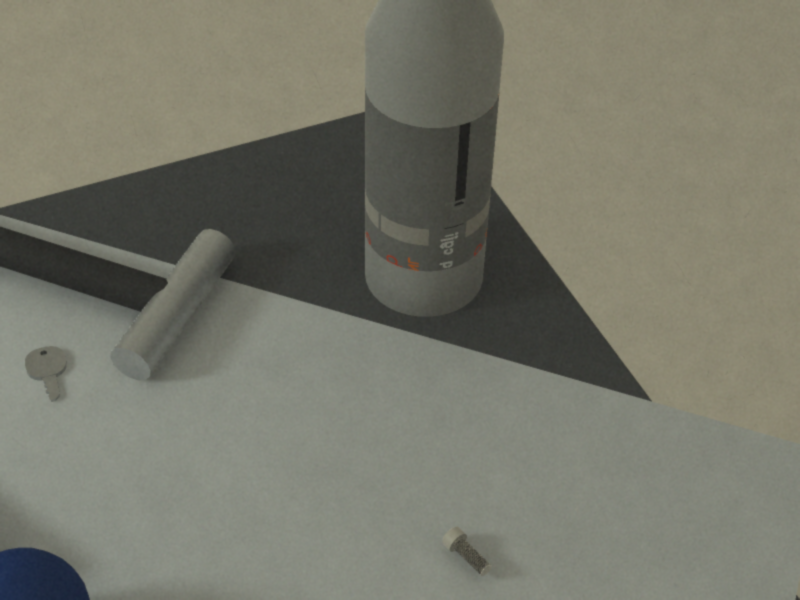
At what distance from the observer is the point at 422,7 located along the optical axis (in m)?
0.690

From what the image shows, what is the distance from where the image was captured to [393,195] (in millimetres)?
772

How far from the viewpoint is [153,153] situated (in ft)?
7.695

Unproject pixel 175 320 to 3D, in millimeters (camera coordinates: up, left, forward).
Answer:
(-12, 135, 801)

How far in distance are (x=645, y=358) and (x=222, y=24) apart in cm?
112.5

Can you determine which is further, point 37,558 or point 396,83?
point 396,83

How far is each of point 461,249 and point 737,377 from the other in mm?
1303

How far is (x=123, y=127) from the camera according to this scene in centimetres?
239.4

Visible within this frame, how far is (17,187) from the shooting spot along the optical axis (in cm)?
227.7

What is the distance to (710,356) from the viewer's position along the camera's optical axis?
2037mm

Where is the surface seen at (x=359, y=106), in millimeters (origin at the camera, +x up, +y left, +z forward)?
(355, 74, 2449)

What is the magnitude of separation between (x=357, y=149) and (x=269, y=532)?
0.327 m

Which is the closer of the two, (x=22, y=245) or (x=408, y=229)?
(x=408, y=229)

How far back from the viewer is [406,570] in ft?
2.319

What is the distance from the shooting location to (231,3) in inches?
105.20

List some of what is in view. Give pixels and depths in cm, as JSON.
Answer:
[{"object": "hammer", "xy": [128, 289], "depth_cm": 81.6}, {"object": "key", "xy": [46, 368], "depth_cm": 79.6}]

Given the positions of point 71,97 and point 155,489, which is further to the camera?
point 71,97

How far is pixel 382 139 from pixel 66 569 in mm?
287
